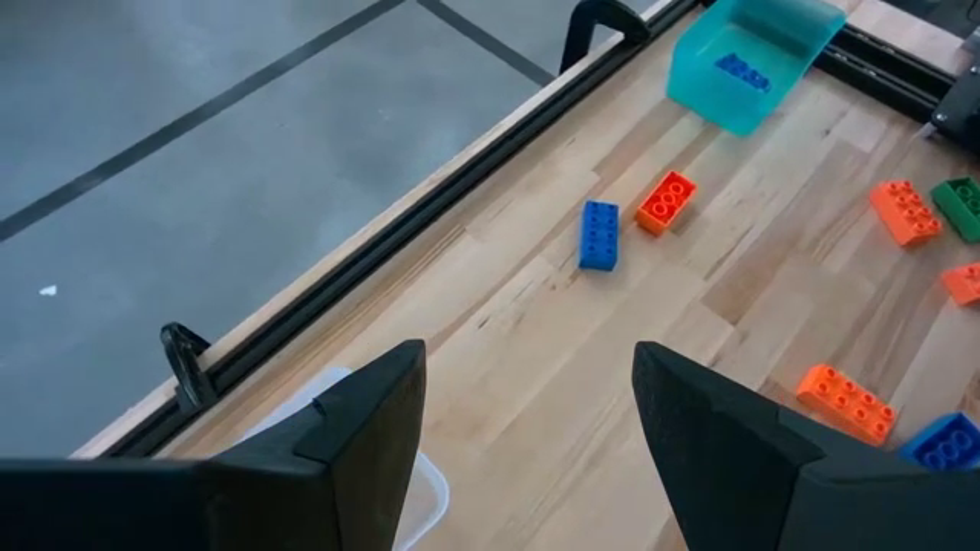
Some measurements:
Input: Which way to the red-orange block located at (862,415) from the tool tip, left or right?
[A] right
[B] left
Output: A
Input: does the blue brick located at (601,213) fall within 0.8 meters of gripper tips
[A] Yes
[B] No
Output: A
Input: From the gripper's perspective, how far above or below its aim is the red-orange block located at (862,415)?
[A] 0.177 meters down
[B] 0.177 meters up
Output: A
Input: Would the gripper still be short of the red-orange block located at (862,415) after advancing 0.36 meters in the direction it points?
[A] No
[B] Yes
Output: A
